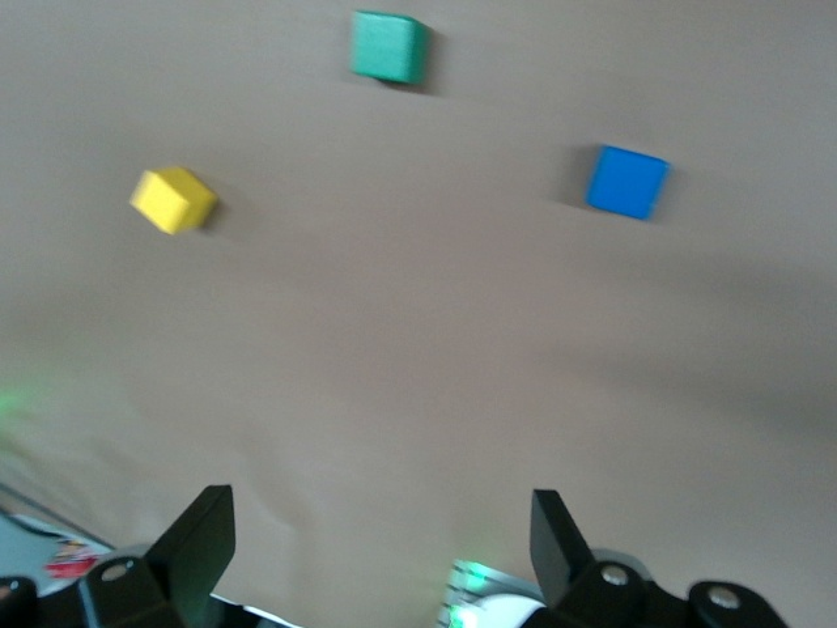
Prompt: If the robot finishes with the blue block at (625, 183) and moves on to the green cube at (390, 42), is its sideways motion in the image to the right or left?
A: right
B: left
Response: B

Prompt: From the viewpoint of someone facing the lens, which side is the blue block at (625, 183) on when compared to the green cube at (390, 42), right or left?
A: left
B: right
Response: A

